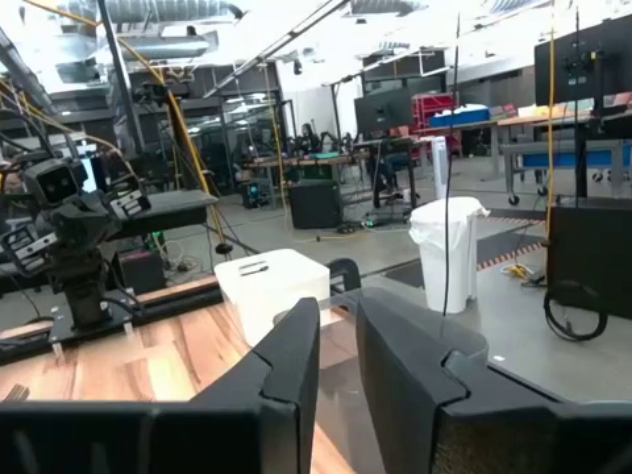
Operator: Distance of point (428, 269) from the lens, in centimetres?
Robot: ~247.6 centimetres
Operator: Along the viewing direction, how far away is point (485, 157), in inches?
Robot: ~237.2 inches
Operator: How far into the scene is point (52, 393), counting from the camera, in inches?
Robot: ~20.7 inches
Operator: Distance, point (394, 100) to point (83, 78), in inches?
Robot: ~142.7 inches
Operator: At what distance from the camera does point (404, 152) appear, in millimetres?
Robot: ~4951 millimetres
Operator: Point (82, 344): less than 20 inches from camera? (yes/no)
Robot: No
